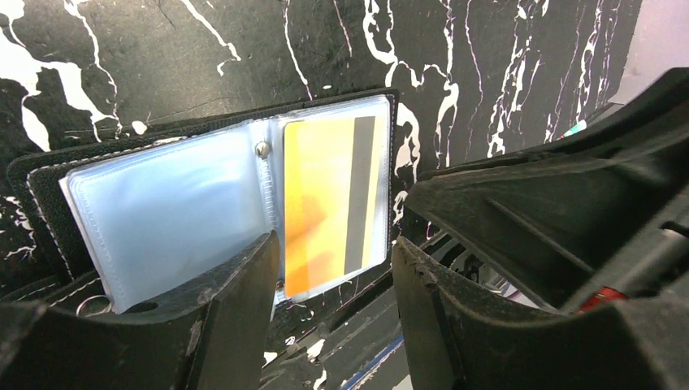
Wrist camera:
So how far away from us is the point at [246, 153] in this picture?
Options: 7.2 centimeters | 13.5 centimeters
13.5 centimeters
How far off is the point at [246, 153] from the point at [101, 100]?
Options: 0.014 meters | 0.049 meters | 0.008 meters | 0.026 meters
0.049 meters
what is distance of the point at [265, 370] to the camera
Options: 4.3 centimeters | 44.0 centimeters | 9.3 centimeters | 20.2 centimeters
20.2 centimeters
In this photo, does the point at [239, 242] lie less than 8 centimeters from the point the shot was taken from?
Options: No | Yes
No
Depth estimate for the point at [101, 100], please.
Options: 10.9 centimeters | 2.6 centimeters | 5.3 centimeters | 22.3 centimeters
10.9 centimeters
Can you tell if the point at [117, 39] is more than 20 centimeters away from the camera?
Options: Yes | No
No
